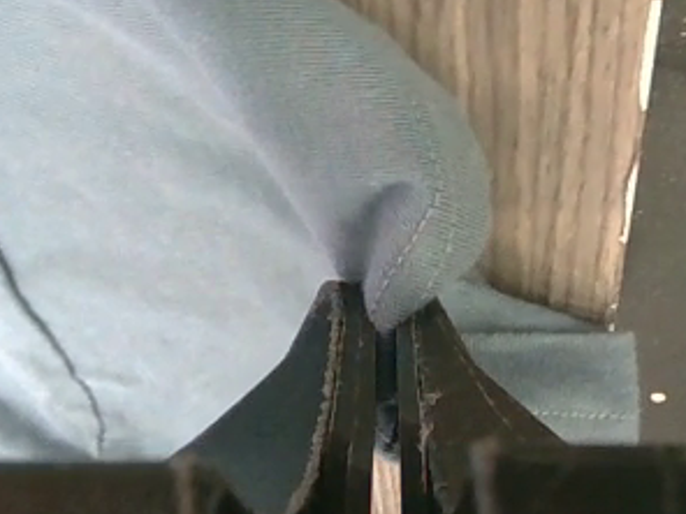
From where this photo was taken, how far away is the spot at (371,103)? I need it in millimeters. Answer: about 137 mm
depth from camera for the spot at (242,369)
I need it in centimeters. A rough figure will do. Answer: about 22 cm
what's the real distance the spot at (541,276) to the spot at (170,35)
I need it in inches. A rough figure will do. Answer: about 3 in
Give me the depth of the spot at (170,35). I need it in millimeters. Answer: about 150 mm
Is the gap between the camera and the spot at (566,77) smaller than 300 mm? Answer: yes
